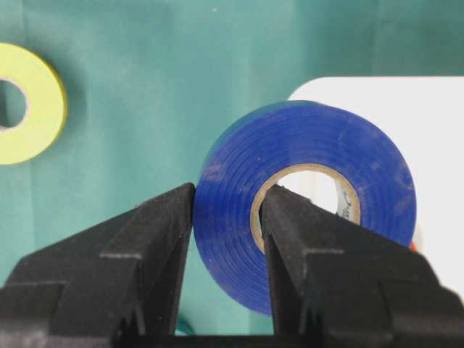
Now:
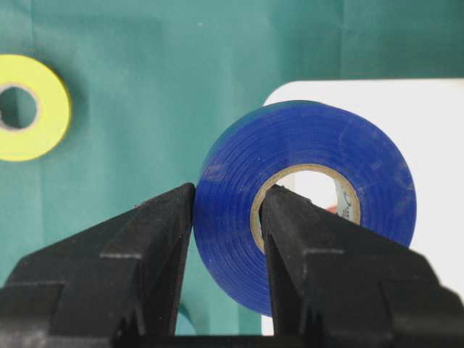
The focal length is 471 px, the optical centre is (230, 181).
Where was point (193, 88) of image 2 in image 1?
[205, 83]
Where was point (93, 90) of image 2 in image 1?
[91, 84]
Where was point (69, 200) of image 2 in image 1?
[64, 207]
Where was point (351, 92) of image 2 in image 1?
[387, 91]
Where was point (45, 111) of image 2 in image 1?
[36, 107]
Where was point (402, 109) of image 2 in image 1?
[441, 111]
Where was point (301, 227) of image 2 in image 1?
on the gripper
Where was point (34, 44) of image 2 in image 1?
[25, 31]
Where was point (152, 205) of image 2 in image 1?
on the gripper
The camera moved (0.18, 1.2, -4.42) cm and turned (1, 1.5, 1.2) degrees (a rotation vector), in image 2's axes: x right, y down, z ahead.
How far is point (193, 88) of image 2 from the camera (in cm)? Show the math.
Match in image 1: (205, 83)
Lens distortion: small
Corrected for the turn = (205, 83) rotated by (-1, -1.5, -1.2) degrees = (191, 92)
Disparity in y = 92 − 88 = 4 px, too small to triangulate
Depth by eye ≈ 37.6 cm
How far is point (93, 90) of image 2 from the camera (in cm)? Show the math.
Match in image 1: (91, 84)
Lens distortion: small
Corrected for the turn = (91, 84) rotated by (-1, -1.5, -1.2) degrees = (76, 95)
Disparity in x = 76 − 93 = -17 px
Pixels from centre = 76 − 230 = -154 px
Depth = (focal length × move right − pixels from centre × move ahead) ÷ disparity = (471 × 0.18 − (-154) × (-4.42)) ÷ (-17) = (84.78 − 680.68) ÷ (-17) = -595.9 ÷ (-17) = 35.1 cm
